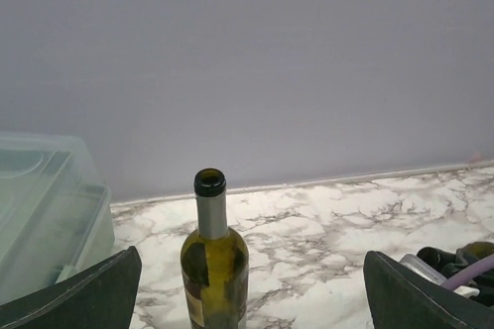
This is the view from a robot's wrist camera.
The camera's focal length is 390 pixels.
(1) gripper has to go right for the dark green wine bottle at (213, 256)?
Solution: no
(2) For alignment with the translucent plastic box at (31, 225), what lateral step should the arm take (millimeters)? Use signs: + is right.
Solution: -250
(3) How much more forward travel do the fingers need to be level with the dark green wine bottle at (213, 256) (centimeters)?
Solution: 14
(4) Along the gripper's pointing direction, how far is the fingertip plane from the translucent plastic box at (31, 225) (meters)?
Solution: 0.17
